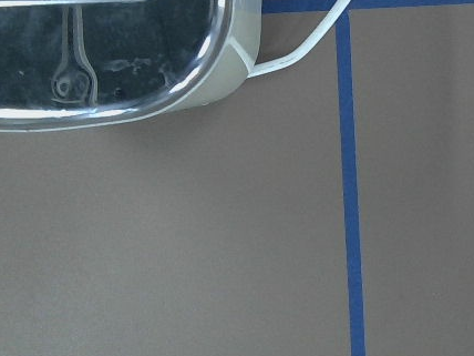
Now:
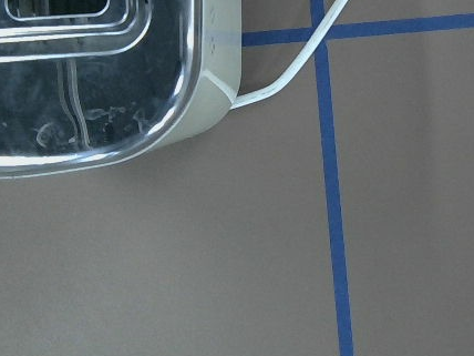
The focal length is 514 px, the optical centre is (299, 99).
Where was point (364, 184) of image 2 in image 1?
[381, 160]
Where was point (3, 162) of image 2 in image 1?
[18, 114]
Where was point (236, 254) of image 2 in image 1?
[247, 227]
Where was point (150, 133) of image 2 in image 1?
[173, 91]
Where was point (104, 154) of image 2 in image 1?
[124, 110]
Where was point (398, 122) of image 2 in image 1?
[419, 98]
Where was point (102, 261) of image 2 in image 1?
[110, 228]
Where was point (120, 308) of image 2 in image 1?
[126, 277]
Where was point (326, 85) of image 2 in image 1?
[346, 57]
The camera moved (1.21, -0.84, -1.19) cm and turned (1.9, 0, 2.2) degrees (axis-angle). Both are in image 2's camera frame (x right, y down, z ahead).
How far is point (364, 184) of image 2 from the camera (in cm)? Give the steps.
Same point in image 1: (381, 160)
Lens distortion: small
With the camera's turn undone = (381, 160) rotated by (-1.9, 0, -2.2) degrees = (384, 174)
Shift in x = 384 - 364 = 20 px
Pixels from centre = 384 - 299 = 85 px
Depth = (focal length * move right - pixels from centre * move ahead) / shift = (514 * 1.21 - 85 * (-1.19)) / 20 = (621.94 - (-101.15)) / 20 = 723.09 / 20 = 36.2 cm
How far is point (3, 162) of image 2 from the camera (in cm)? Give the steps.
Same point in image 1: (18, 114)
Lens distortion: small
With the camera's turn undone = (18, 114) rotated by (-1.9, 0, -2.2) degrees = (19, 142)
Shift in y = 142 - 162 = -20 px
Pixels from centre = 142 - 99 = 43 px
Depth = (focal length * move down - pixels from centre * move ahead) / shift = (514 * (-0.84) - 43 * (-1.19)) / (-20) = (-431.76 - (-51.17)) / (-20) = -380.59 / (-20) = 19.0 cm
